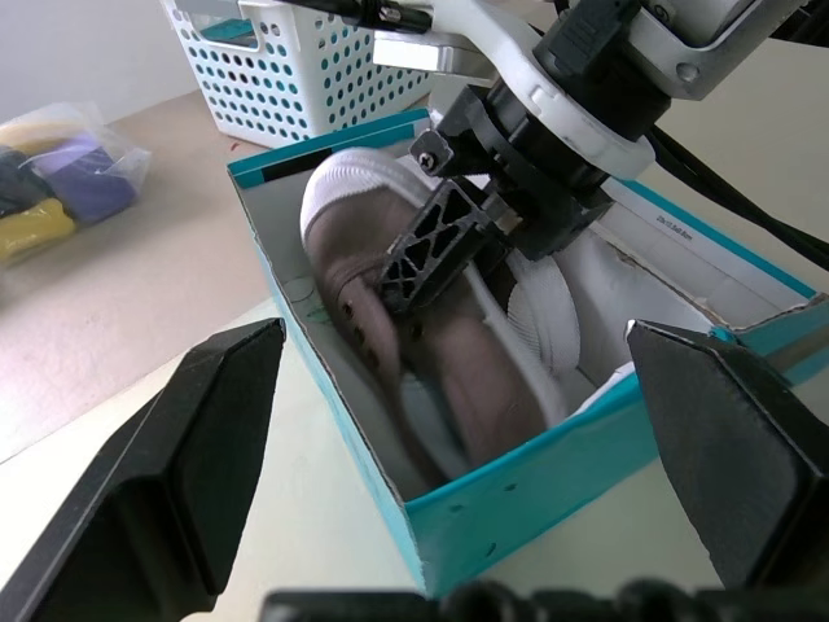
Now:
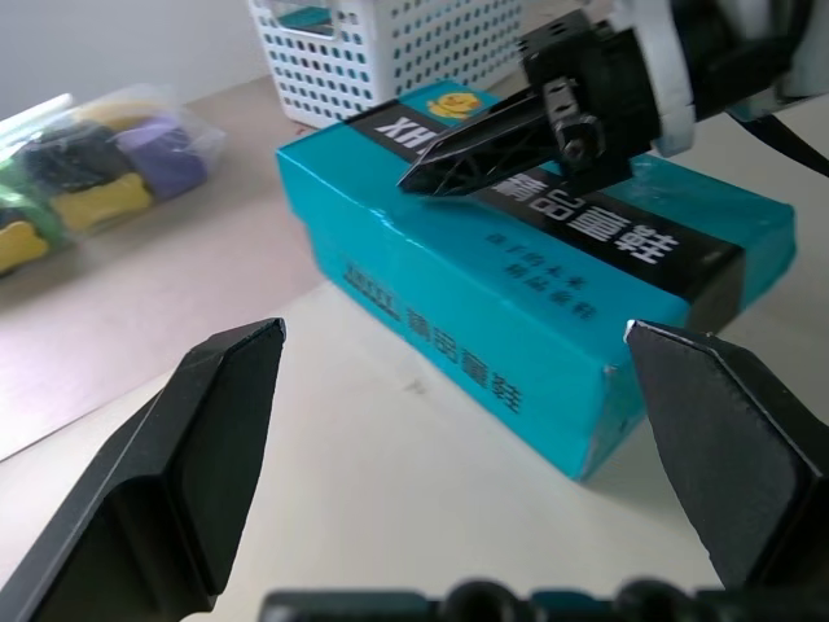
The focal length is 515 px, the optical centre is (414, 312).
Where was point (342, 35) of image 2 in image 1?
[267, 47]
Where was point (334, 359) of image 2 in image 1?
hidden
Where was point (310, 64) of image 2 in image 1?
[237, 77]
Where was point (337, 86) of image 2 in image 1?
[267, 98]
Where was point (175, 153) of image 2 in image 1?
[97, 176]
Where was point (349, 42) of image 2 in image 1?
[273, 53]
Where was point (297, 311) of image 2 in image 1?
hidden
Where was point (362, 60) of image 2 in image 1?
[288, 71]
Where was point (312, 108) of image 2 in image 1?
[245, 122]
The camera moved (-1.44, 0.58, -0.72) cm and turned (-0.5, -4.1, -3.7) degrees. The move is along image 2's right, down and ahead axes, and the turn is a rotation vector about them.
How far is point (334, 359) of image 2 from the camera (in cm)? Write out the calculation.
In image 1: hidden, so can't triangulate
Estimated depth ≈ 29.1 cm
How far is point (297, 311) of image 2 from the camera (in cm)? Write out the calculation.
In image 1: hidden, so can't triangulate
Estimated depth ≈ 32.4 cm
